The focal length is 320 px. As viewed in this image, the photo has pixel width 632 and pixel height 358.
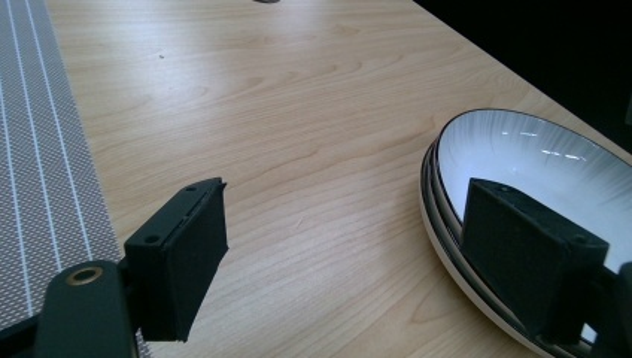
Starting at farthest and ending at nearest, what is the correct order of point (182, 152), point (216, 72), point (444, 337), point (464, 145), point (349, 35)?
point (349, 35) > point (216, 72) > point (464, 145) > point (182, 152) > point (444, 337)

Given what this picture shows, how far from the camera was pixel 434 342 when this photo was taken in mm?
170

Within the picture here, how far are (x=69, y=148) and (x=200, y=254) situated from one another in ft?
0.57

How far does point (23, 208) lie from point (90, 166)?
1.49 inches

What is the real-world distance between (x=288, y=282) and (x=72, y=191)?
0.13 metres

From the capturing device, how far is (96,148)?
0.20m

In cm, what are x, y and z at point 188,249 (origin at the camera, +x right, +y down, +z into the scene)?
(-2.9, 1.6, 7.3)

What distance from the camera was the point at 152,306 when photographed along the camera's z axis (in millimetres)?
67

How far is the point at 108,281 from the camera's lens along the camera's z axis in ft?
0.20

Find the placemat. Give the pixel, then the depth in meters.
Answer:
(36, 149), 0.190 meters

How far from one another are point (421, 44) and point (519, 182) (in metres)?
0.24

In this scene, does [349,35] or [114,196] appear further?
[349,35]

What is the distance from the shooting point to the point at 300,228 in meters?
0.20

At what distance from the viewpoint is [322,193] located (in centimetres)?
21.9

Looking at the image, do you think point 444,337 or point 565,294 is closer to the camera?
point 565,294

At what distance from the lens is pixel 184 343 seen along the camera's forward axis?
14.5cm

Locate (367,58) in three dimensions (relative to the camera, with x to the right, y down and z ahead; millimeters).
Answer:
(58, -131, 354)

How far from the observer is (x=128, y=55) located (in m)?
0.27
